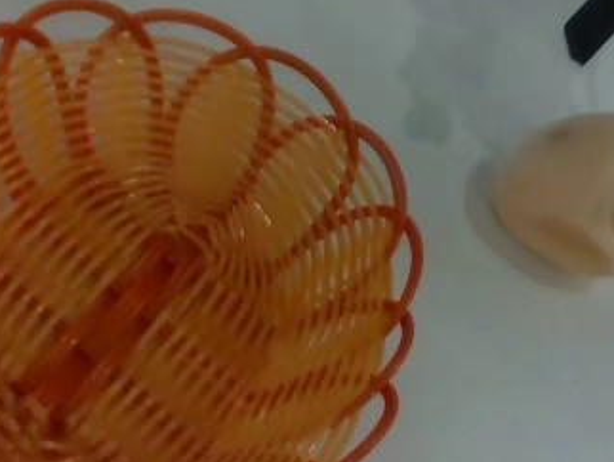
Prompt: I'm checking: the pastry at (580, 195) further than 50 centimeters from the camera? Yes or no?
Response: No.

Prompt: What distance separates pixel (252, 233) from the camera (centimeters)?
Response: 32.5 centimeters.

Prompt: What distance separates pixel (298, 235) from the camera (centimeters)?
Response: 32.5 centimeters.

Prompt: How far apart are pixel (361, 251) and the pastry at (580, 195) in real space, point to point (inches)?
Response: 4.3 inches.

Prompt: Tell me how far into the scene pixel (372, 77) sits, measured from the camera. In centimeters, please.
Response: 41.7 centimeters.

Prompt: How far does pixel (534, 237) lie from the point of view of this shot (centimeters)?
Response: 40.9 centimeters.

